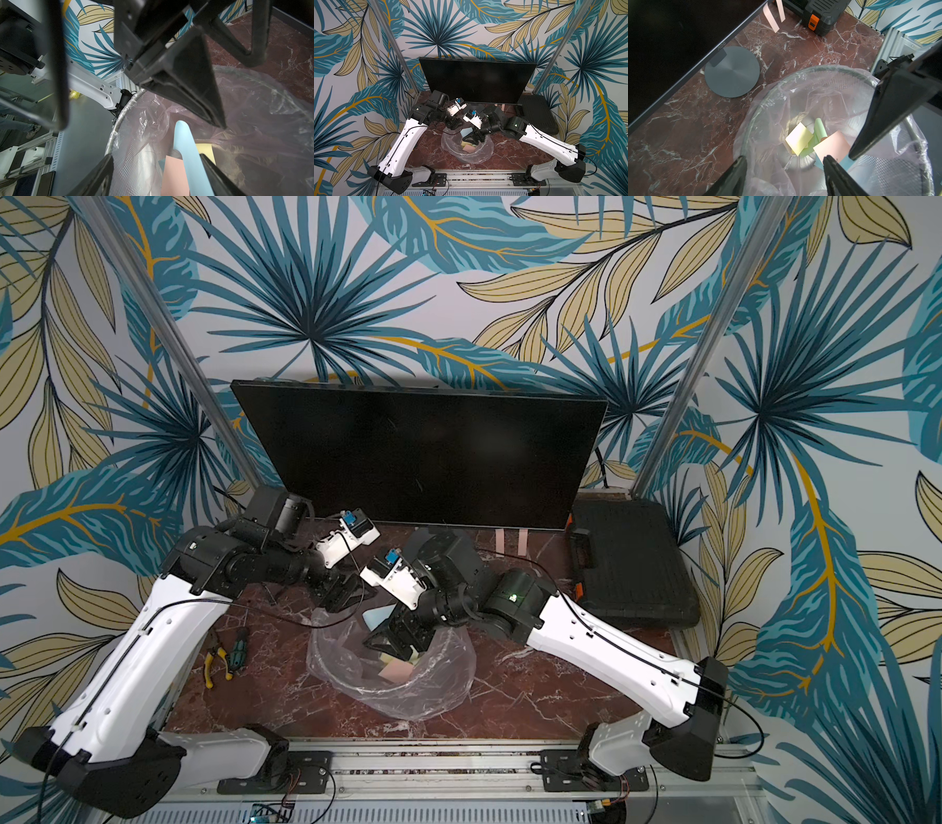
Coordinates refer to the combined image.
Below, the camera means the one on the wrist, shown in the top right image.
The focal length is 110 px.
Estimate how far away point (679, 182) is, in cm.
32.7
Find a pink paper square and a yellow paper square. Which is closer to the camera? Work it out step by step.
Pink paper square: at (832, 146), depth ≈ 24.8 cm
Yellow paper square: at (798, 138), depth ≈ 30.8 cm
Depths: 24.8 < 30.8
Answer: pink paper square
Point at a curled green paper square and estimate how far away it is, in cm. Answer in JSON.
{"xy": [819, 128], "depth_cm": 28.4}
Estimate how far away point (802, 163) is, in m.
0.321
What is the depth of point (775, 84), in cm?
14.3
